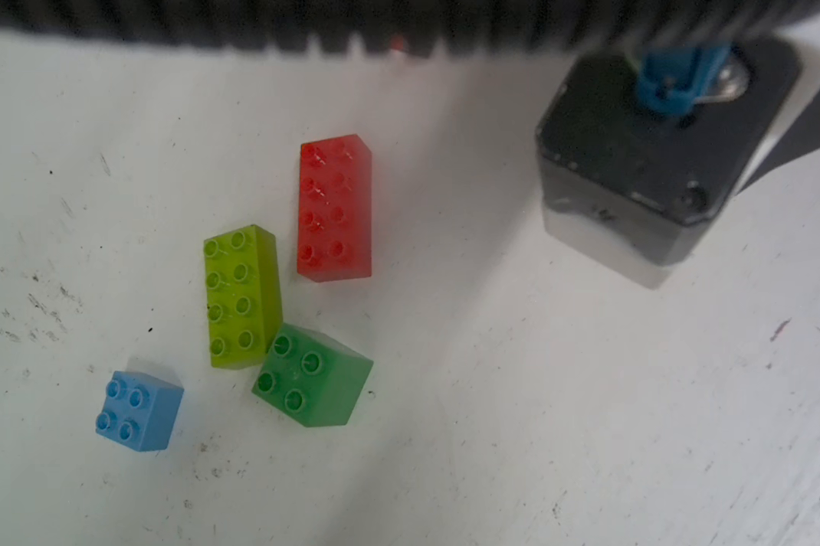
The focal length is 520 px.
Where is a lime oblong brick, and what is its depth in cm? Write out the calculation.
Location: (241, 267)
Edge pixels: (238, 229), (248, 366)
Size in pixels = √((248 - 238)² + (366 - 229)²) = 137 px
True size ≈ 6.5 cm
Depth = focal length · true size / size in pixels = 520 · 6.5 / 137 = 24.7 cm
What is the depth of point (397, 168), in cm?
26.4
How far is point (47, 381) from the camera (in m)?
0.311
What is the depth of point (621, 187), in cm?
7.8
